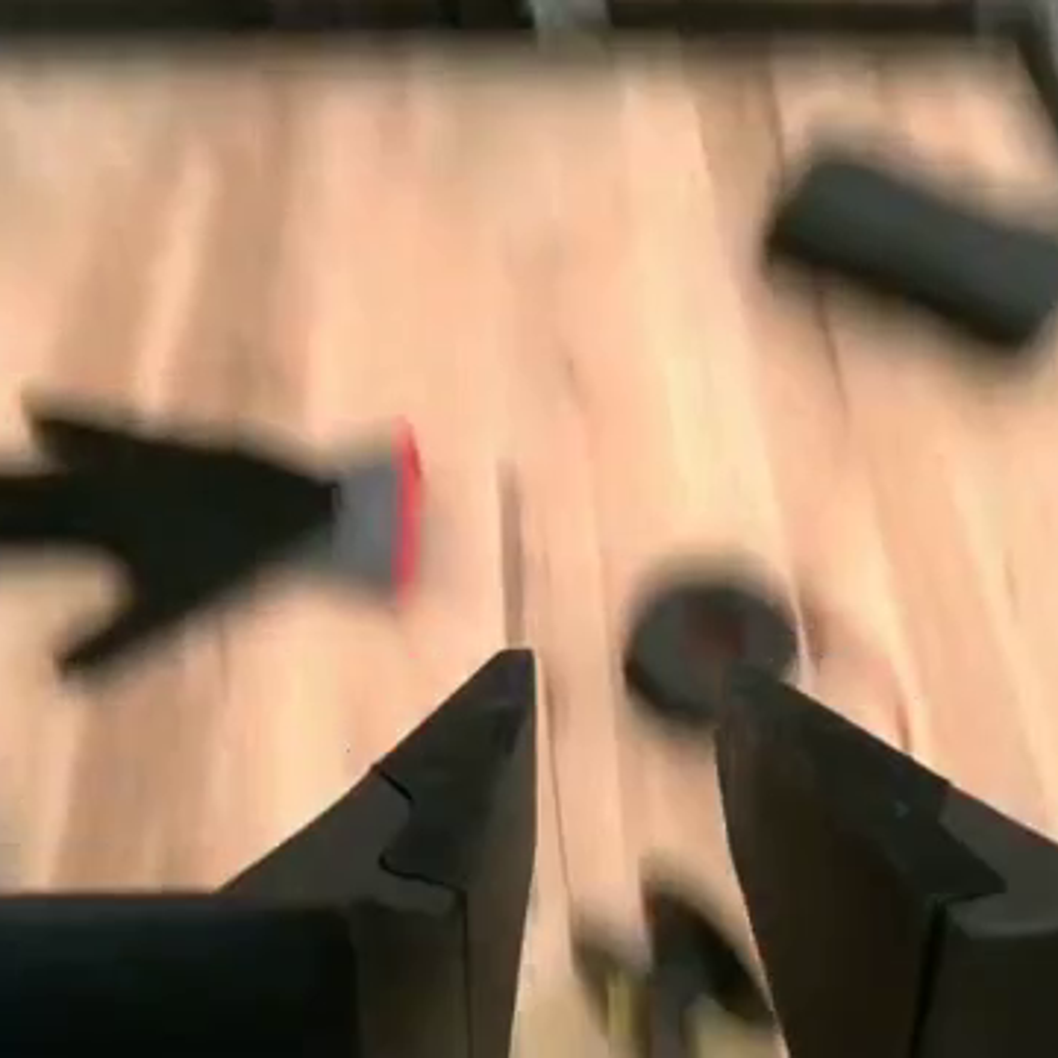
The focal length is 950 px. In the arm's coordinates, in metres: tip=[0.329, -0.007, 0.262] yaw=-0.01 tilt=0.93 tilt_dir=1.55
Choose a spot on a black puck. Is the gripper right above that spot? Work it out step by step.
Black puck: pixel (709, 627)
Where the gripper would land: (561, 992)
Error right in the picture ≈ 0.060 m
Error up in the picture ≈ 0.129 m
Picture right, in the arm's axes = (cos(yaw), sin(yaw)) = (cos(-0.01), sin(-0.01)) = (1.000, -0.010)
Picture up, in the arm's axes = (-sin(yaw), cos(yaw)) = (0.010, 1.000)
Move = error right · picture right + error up · picture up = 0.060 · (1.000, -0.010) + 0.129 · (0.010, 1.000) = (0.061, 0.128) m
New position = tip + move = (0.329, -0.007) + (0.061, 0.128) = (0.390, 0.121) m
Length of the move = √(0.061² + 0.128²) = 0.142 m
Lined up (within 0.02 m)? 0.142 ≥ 0.02, so no
